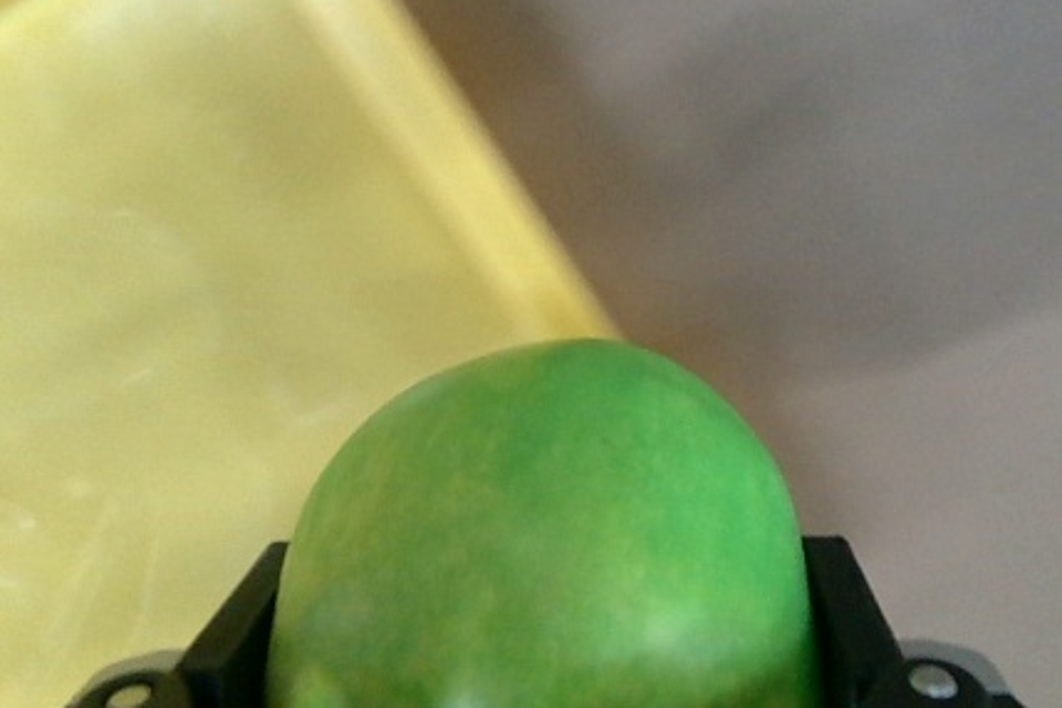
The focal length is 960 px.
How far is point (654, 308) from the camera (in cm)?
23.6
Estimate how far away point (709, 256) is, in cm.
22.8
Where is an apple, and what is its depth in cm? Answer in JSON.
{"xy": [543, 575], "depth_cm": 11.3}
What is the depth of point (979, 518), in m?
0.268
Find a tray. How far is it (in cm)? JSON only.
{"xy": [122, 241], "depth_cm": 22.8}
